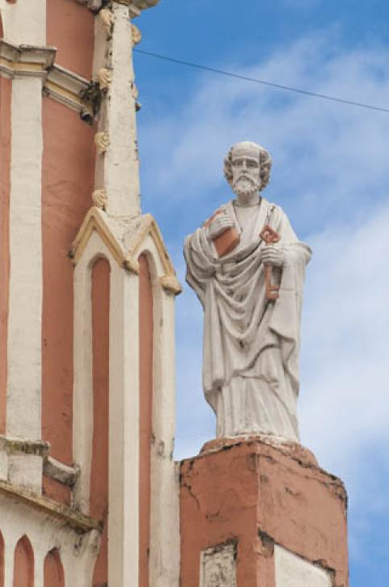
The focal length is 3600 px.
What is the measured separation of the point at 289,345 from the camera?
20.7 m

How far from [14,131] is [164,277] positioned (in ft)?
4.05

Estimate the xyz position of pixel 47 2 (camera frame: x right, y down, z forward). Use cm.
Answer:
(-89, -176, 2177)

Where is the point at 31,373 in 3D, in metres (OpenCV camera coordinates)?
(-0.93, 0.45, 20.38)

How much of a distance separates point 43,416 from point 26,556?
961 millimetres

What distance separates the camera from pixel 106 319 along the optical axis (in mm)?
20747

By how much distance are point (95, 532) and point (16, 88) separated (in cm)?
283

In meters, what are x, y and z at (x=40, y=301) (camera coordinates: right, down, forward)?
(-0.88, 0.05, 20.67)

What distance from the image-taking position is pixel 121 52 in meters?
21.7

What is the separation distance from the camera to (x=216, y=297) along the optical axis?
824 inches

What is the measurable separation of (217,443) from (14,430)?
117cm

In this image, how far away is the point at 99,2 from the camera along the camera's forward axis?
72.3 feet

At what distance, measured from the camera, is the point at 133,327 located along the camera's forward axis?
67.7ft

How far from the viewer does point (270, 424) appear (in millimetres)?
20468

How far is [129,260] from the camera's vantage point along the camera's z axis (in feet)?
68.2

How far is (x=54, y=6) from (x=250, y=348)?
8.62ft

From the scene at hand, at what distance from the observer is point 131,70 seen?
2171cm

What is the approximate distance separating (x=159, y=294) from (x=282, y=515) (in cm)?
166
